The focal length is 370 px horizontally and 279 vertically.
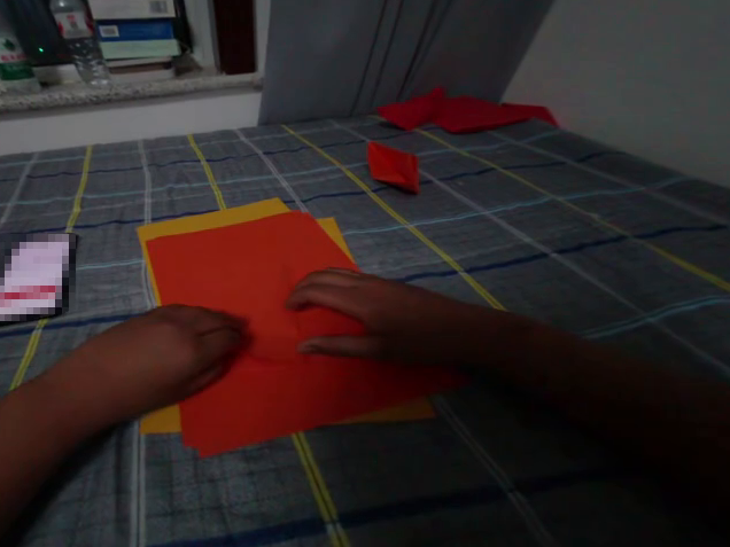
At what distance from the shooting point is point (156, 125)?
2.074ft

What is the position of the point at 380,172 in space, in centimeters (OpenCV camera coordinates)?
(2.6, -20.7, 58.9)

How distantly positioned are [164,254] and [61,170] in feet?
1.254

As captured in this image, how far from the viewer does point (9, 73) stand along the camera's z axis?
17.06 inches

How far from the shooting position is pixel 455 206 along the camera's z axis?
0.551m

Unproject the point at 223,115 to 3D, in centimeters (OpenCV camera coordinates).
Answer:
(-28.5, -45.1, 69.3)

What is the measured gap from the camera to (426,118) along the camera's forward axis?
2.558ft

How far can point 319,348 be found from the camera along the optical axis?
0.973 ft

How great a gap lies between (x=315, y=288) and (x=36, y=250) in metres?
0.355

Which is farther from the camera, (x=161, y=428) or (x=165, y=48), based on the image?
(x=165, y=48)

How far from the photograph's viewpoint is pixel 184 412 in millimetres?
270

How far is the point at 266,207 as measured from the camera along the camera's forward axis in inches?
19.49

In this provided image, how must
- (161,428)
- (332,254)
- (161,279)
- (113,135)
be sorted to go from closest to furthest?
1. (161,428)
2. (161,279)
3. (332,254)
4. (113,135)

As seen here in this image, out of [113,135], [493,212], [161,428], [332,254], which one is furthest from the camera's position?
[113,135]

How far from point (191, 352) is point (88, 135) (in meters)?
0.715

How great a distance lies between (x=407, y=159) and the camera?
58.1 cm

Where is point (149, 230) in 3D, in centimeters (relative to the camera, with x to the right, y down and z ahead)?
(-27.3, -7.0, 42.2)

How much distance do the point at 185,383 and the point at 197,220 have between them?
0.302m

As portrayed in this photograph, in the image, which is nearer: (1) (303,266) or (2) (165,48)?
(1) (303,266)

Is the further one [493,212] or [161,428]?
[493,212]

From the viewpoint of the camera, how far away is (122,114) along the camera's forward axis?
1.909 feet

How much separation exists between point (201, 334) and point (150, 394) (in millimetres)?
58

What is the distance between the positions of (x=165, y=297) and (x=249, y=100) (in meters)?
0.630
